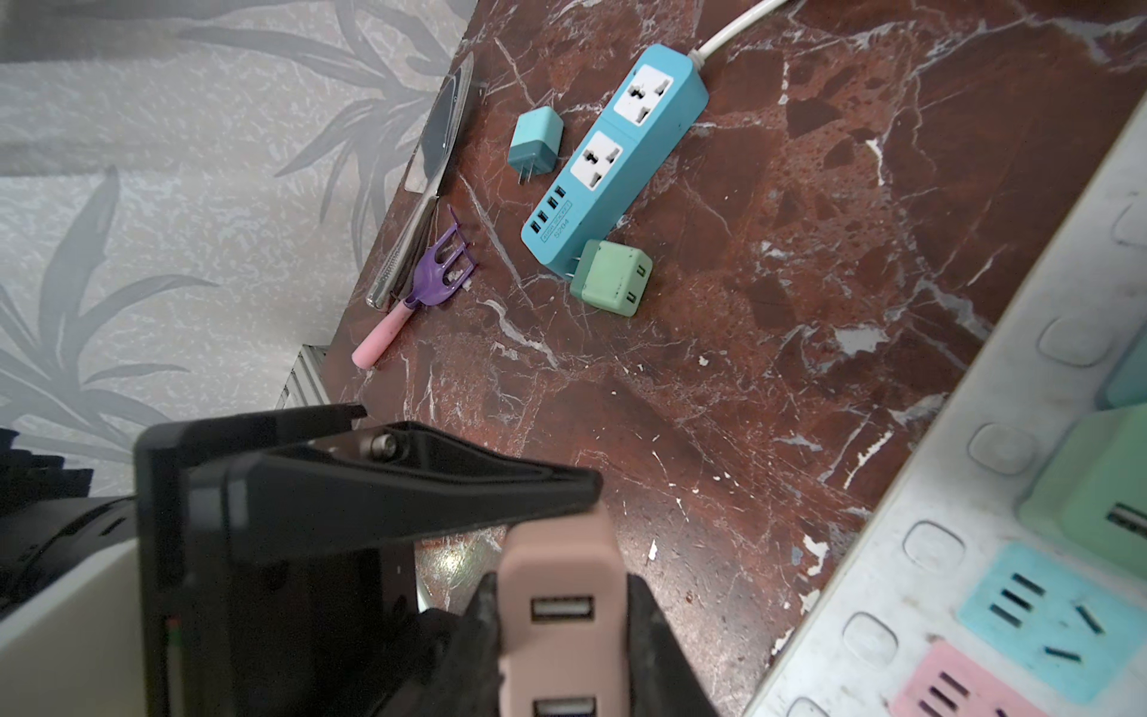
If an ultrasonic sensor beside the lens pinged both, which echo would return last: the long white plastic power strip at <931, 496> or the teal charger at <535, 145>?
Answer: The teal charger
If someone said the long white plastic power strip at <931, 496> is nearer the camera than the green charger at <611, 276>, would they be right or wrong?
Answer: Right
Scanning this photo from top to bottom, which of the long white plastic power strip at <931, 496> or the green charger at <611, 276> do you reach last?
Answer: The long white plastic power strip
With x increasing to the right across the image, is the x-coordinate of the teal charger at <535, 145> less than that of the long white plastic power strip at <931, 496>?
Answer: Yes
In a left-right flipped copy of this picture, which side would the blue plastic strip at <614, 156> be on relative to the long white plastic power strip at <931, 496>, left or right?
Answer: Right
A graduated filter darkens the photo progressively toward its bottom edge. Which of the green charger at <611, 276> or the blue plastic strip at <614, 156> gets darkened more?
Answer: The green charger
